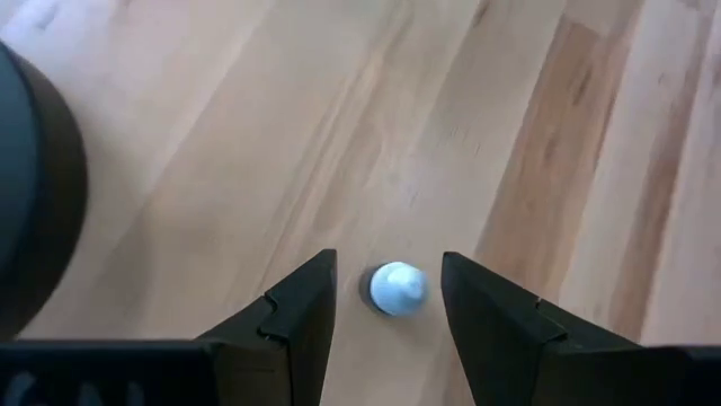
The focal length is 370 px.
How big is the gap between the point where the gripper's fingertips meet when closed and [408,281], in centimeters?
0.6

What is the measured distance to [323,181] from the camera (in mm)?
157

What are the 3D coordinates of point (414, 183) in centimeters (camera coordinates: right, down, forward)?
(2.3, -1.0, 16.3)

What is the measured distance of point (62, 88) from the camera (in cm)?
14.8

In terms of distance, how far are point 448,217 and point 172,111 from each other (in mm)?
127

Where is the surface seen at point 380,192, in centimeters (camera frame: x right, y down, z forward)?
(0.7, -0.6, 15.9)

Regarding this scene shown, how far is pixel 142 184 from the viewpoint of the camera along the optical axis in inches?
5.67

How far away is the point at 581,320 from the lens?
6.6cm

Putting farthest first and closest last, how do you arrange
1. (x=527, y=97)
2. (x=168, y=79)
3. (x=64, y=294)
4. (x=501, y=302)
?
1. (x=527, y=97)
2. (x=168, y=79)
3. (x=64, y=294)
4. (x=501, y=302)

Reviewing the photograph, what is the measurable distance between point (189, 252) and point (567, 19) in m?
0.226

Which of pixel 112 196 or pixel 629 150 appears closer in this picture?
pixel 112 196

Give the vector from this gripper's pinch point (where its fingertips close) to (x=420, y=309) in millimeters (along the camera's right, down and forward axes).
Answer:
(14, 23, 41)

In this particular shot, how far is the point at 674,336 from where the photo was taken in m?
0.166

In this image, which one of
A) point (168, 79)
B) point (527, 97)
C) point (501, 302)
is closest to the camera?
point (501, 302)

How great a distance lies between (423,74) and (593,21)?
111mm

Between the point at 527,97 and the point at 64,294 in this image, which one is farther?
the point at 527,97

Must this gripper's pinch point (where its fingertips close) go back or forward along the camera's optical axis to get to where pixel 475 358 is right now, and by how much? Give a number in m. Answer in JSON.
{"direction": "back", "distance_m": 0.026}

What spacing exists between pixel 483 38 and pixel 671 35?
120 millimetres

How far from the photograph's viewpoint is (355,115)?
166 mm

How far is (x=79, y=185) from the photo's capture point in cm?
13.6

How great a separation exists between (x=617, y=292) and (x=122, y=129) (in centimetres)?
22.8

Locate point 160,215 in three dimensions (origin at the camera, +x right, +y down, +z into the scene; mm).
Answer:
(-80, 4, 142)

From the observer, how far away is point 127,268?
13.6 cm

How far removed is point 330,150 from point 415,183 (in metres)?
0.040

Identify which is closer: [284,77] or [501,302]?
[501,302]

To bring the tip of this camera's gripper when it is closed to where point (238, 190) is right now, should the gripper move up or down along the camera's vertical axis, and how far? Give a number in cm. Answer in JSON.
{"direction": "up", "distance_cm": 2.6}

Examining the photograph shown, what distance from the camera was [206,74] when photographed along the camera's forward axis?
0.159 m
